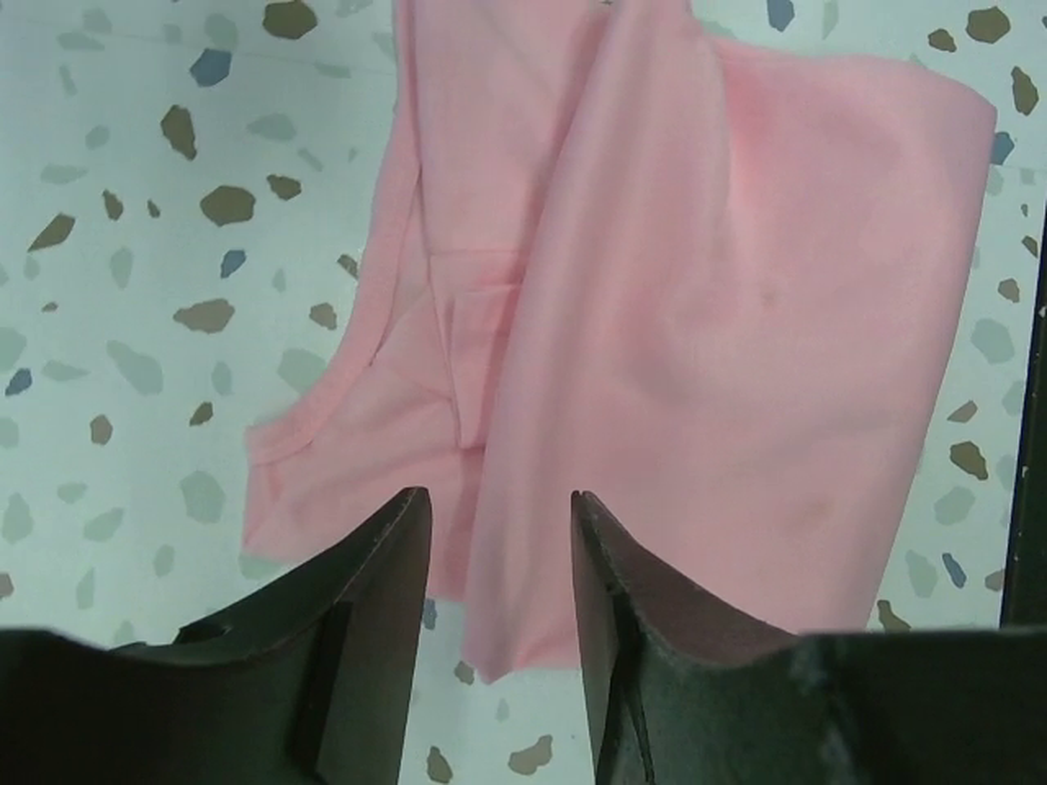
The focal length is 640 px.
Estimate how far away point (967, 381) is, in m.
0.259
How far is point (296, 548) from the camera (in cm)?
23.4
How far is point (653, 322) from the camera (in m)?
0.220
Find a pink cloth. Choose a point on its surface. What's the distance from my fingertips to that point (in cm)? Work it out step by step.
Where the fingertips would meet: at (498, 503), depth ~ 14.8 cm
Pink cloth: at (674, 237), depth ~ 21.8 cm
Forward = object depth - fingertip depth = 21.8 - 14.8 = 7.0 cm
Right of the fingertips ~ 5.6 cm
Down from the fingertips ~ -7.9 cm
Total distance = sqrt(forward**2 + right**2 + down**2) = sqrt(7.0**2 + 5.6**2 + (-7.9)**2) = 11.9 cm
